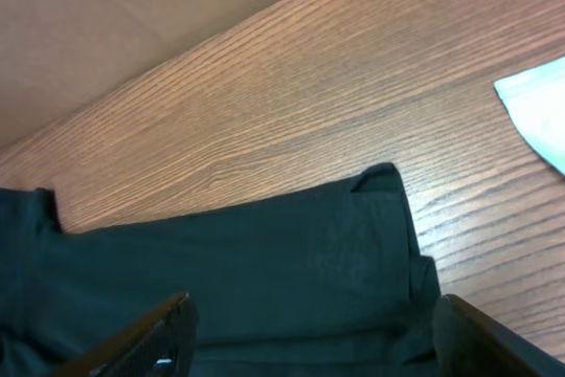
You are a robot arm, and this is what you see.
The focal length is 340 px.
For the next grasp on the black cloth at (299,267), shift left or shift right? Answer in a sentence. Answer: Relative to my fingers, the black cloth at (299,267) is on my left.
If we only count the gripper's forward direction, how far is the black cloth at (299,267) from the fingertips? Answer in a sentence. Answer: In the gripper's forward direction, the gap from the tips to the black cloth at (299,267) measures 16.5 centimetres.
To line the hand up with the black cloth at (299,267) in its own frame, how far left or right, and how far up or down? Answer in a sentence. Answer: It's 1.3 centimetres to the left and 11.3 centimetres down in the gripper's frame.
